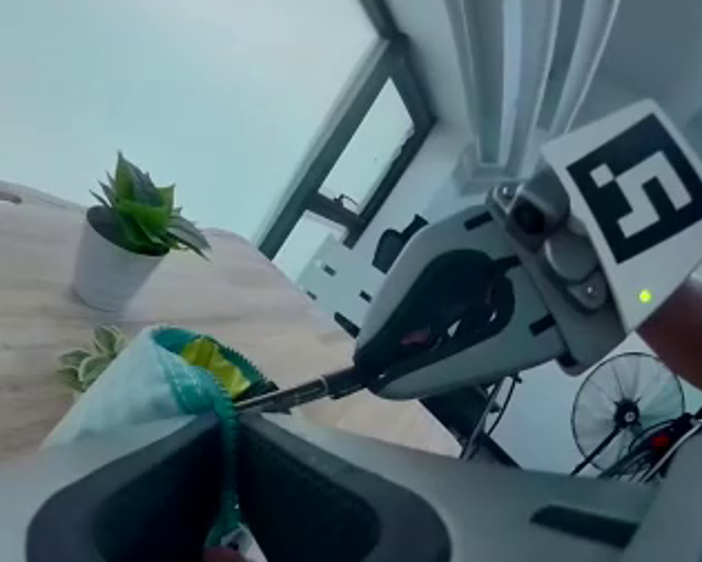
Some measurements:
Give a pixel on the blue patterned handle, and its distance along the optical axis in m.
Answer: I can't find the blue patterned handle in this picture.
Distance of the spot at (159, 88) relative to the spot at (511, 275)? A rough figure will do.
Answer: The actual distance between the spot at (511, 275) and the spot at (159, 88) is close to 0.99 metres.
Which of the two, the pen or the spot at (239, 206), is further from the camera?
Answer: In this photo, of the pen and the spot at (239, 206), the more distant one is the spot at (239, 206).
